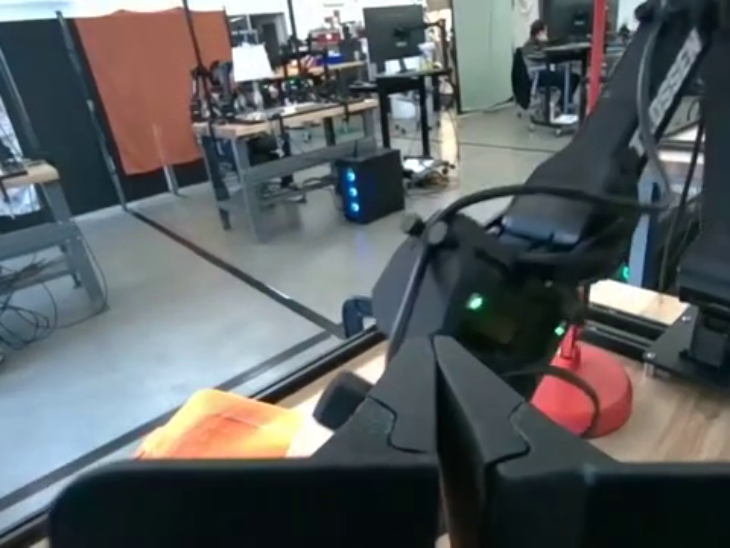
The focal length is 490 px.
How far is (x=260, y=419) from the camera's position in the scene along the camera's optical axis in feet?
1.899

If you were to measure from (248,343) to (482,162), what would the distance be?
3021 millimetres

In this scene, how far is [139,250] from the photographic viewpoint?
372.9 cm

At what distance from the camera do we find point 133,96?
12.758 feet

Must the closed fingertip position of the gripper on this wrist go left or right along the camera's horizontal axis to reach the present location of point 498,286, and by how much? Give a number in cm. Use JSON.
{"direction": "right", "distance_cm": 5.6}

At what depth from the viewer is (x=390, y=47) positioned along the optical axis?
3.738 meters

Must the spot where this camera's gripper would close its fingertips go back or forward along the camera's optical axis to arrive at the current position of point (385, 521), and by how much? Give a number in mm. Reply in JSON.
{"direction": "back", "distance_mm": 73}

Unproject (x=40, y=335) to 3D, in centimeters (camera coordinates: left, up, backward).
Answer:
(175.4, -33.5, -274.8)

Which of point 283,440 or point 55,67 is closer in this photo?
point 283,440

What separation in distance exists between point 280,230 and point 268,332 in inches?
57.00

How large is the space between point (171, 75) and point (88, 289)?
6.442 ft

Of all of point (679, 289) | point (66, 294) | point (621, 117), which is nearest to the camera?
point (621, 117)

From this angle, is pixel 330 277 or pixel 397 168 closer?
pixel 330 277

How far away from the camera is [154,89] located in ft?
12.916

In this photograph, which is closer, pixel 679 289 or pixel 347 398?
pixel 347 398

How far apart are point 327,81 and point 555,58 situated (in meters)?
2.608

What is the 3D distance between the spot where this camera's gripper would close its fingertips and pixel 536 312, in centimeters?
19.2

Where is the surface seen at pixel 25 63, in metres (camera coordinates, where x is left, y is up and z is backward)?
(2.492, 1.549, -3.748)

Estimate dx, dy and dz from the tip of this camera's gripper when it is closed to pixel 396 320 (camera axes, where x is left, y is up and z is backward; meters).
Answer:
(-0.001, -0.006, -0.164)

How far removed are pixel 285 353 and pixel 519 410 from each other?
7.463ft

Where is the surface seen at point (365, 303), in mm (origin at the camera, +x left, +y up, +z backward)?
(-3, -45, -744)

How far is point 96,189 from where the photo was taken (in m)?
4.233

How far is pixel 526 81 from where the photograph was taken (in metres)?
5.275

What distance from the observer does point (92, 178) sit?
13.739 ft

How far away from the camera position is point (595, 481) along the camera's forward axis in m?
0.038

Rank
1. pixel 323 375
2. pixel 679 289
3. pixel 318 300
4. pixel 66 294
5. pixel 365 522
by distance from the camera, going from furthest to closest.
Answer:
pixel 66 294 > pixel 318 300 > pixel 323 375 > pixel 679 289 > pixel 365 522

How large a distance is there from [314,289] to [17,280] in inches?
64.59
